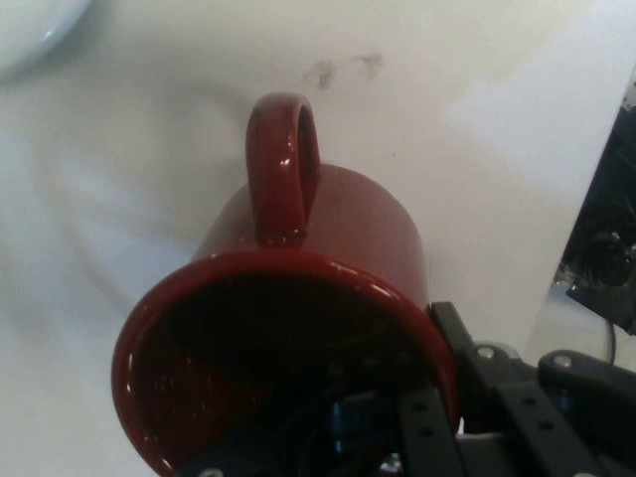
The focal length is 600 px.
Operator: How much distance separates the camera from pixel <241, 453>?
Options: 4.1 cm | 6.7 cm | 11.1 cm
Robot: 11.1 cm
Operator: Would you say pixel <130, 458> lies more than 20 cm from where the camera is?
Options: Yes | No
Robot: Yes
Operator: When you look at this picture and think about how far things are from the camera, which would you say is nearer, pixel <138, 247> or pixel <614, 251>?
Options: pixel <138, 247> | pixel <614, 251>
Robot: pixel <138, 247>
